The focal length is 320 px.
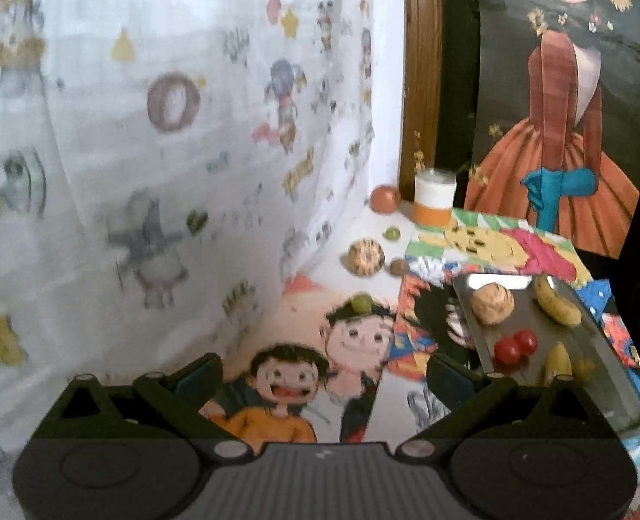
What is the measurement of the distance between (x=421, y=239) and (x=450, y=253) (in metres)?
0.06

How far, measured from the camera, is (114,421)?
59 millimetres

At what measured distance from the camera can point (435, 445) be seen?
0.06 metres

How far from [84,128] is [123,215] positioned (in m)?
0.05

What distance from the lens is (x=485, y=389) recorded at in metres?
0.08

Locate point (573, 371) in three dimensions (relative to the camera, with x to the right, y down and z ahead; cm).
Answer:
(28.1, 11.9, 25.5)

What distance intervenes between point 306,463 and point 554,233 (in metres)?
1.03

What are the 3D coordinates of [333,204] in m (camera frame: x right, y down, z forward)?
(0.018, -0.076, 0.437)

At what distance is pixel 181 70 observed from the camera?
144 mm

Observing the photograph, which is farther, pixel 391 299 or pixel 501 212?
pixel 501 212

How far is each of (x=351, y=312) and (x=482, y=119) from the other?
71.3 centimetres

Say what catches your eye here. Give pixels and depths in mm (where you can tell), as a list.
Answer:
- green grape (361, 302): 371 mm
- small brown fruit (398, 267): 443 mm
- metal tray (597, 338)
- striped round fruit (492, 303): 331 mm
- red apple (384, 198): 651 mm
- printed curtain (170, 152): 159 mm

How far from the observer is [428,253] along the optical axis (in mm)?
516

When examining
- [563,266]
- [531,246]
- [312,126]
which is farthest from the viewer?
[531,246]

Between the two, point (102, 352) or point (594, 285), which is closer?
point (102, 352)

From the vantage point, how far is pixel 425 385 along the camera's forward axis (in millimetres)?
267

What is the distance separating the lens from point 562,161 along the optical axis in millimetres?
691

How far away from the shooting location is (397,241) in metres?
0.56
